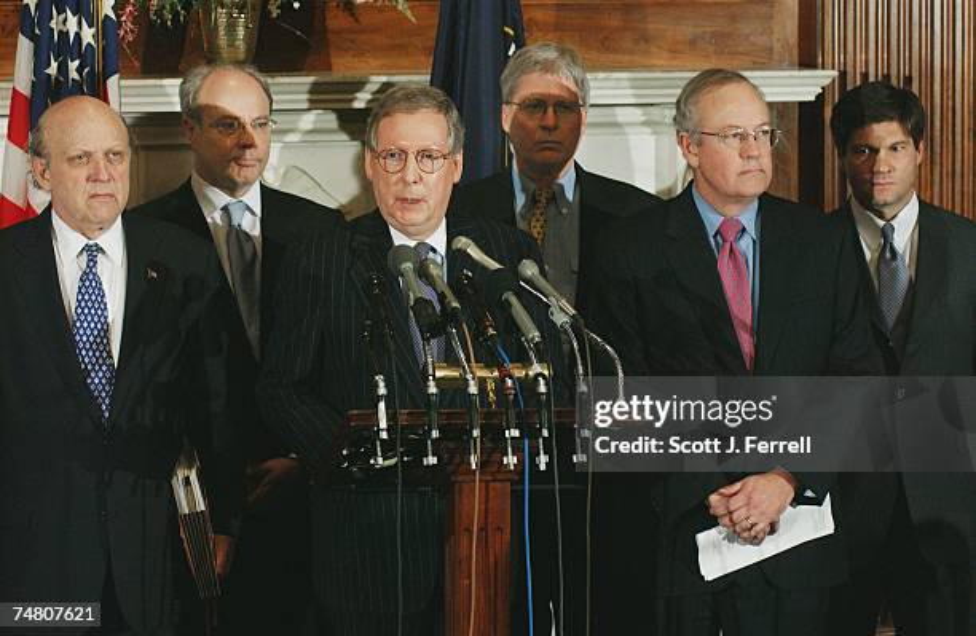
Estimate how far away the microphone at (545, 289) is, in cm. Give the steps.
Opposite edges: (520, 261), (570, 318)
Real span across the line of sight ≈ 14.8 cm
Span in pixels = √((570 − 520)² + (318 − 261)²) = 76 px
Focal length ≈ 3470 px
Depth = focal length × real span ÷ span in pixels = 3470 × 14.8 ÷ 76 = 675.7 cm
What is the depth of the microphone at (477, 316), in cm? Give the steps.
Opposite edges: (460, 270), (496, 354)
Real span across the line of sight ≈ 17.6 cm
Span in pixels = √((496 − 460)² + (354 − 270)²) = 91 px
Depth = focal length × real span ÷ span in pixels = 3470 × 17.6 ÷ 91 = 671.1 cm
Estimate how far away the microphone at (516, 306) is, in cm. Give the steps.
Opposite edges: (496, 268), (534, 343)
Real span across the line of sight ≈ 16.3 cm
Span in pixels = √((534 − 496)² + (343 − 268)²) = 84 px
Depth = focal length × real span ÷ span in pixels = 3470 × 16.3 ÷ 84 = 673.3 cm
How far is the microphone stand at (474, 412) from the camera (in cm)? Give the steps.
Opposite edges: (457, 328), (479, 470)
Real span across the line of sight ≈ 26.6 cm
Span in pixels = √((479 − 457)² + (470 − 328)²) = 144 px
Depth = focal length × real span ÷ span in pixels = 3470 × 26.6 ÷ 144 = 641.0 cm
